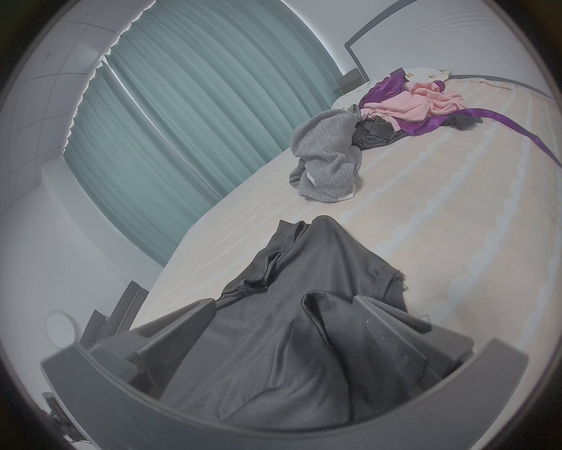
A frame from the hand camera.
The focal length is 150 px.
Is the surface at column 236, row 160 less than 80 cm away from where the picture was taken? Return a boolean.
False

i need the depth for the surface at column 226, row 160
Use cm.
133.7 cm

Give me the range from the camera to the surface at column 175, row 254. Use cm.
88.8 cm

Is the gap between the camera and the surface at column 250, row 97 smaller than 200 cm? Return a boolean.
True

